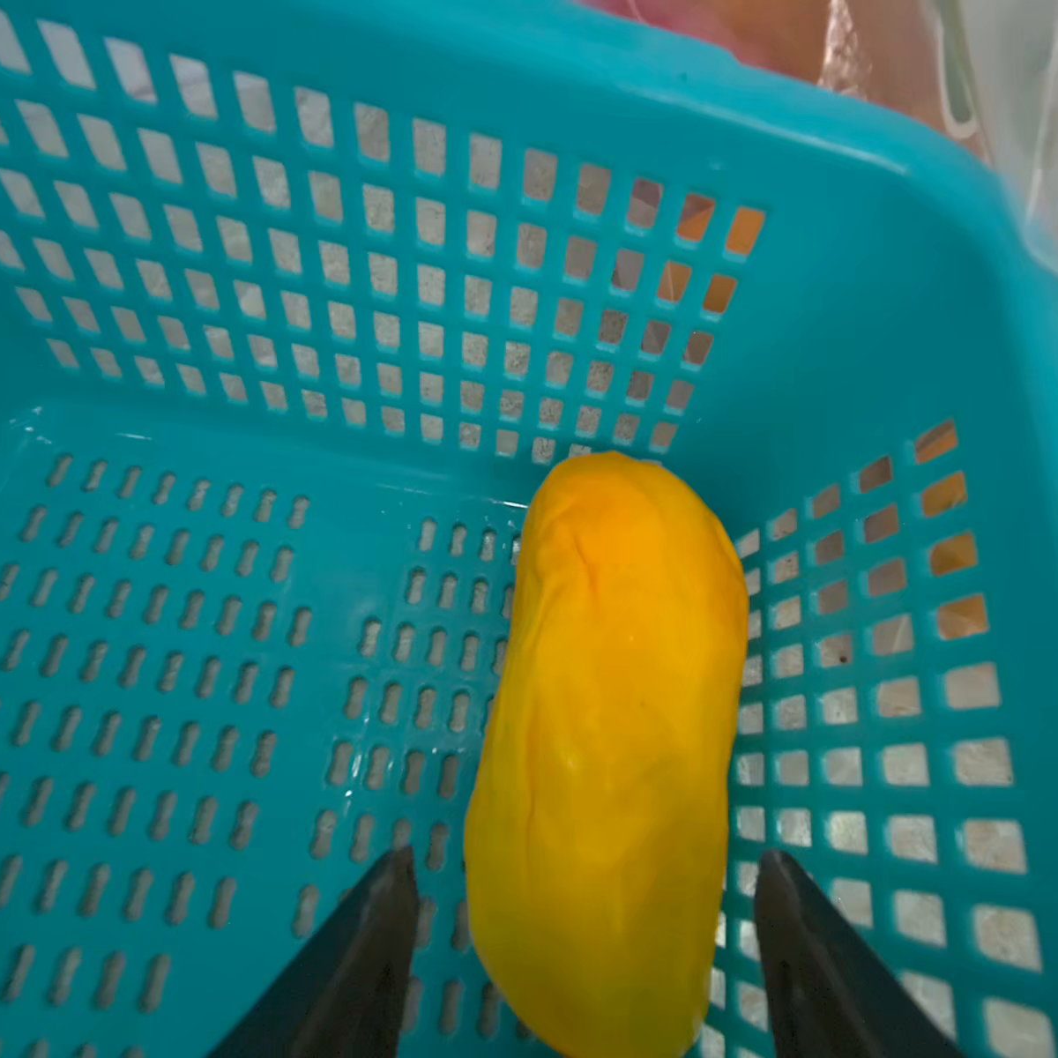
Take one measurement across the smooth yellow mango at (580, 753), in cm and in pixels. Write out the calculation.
Actual size ≈ 4.8 cm
Opposite edges: (485, 742), (727, 772)
Size in the image = √((727 − 485)² + (772 − 742)²) = 244 px
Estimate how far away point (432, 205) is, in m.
0.219
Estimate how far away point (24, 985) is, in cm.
12.5
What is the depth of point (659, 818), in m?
0.107
